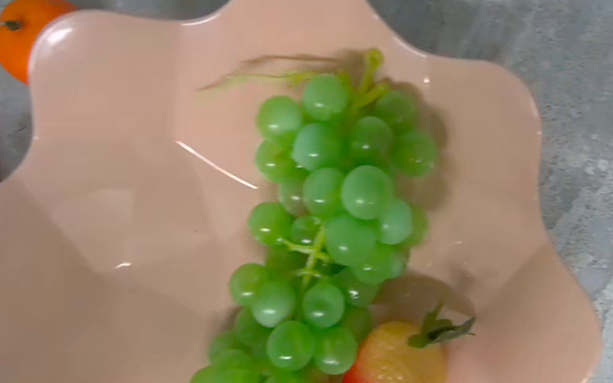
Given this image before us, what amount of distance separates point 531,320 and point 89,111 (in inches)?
7.98

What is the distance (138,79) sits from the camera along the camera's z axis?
21.5 centimetres

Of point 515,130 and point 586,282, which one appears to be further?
point 586,282

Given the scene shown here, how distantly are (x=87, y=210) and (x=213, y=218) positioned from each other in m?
0.053

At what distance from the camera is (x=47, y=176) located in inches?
8.55

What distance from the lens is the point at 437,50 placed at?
243 mm

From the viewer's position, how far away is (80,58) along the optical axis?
0.204 m

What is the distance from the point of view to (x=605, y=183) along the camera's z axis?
22.2cm

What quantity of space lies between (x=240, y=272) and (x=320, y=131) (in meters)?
0.072

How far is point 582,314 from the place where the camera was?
15.8 cm

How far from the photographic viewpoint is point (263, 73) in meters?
0.216

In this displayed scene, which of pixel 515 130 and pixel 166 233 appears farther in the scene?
pixel 166 233

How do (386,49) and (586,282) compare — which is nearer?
(386,49)

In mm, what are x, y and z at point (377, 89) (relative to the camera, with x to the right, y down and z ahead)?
(32, -41, 196)

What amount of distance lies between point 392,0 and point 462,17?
0.128ft

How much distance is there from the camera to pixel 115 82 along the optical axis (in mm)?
213

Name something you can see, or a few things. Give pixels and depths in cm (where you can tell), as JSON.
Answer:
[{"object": "shallow peach-pink scalloped fruit bowl", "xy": [77, 268], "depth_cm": 22.8}, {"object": "round orange tangerines", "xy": [32, 29]}]

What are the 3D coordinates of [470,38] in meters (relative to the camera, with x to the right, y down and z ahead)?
(0.091, -0.078, 0.241)
